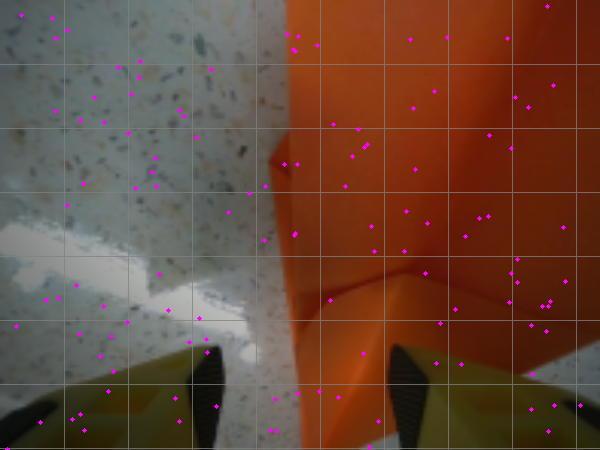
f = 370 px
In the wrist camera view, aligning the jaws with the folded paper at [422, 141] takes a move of 1.3 inches to the right and 1.9 inches up.
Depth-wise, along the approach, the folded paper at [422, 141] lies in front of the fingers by 1.6 inches.
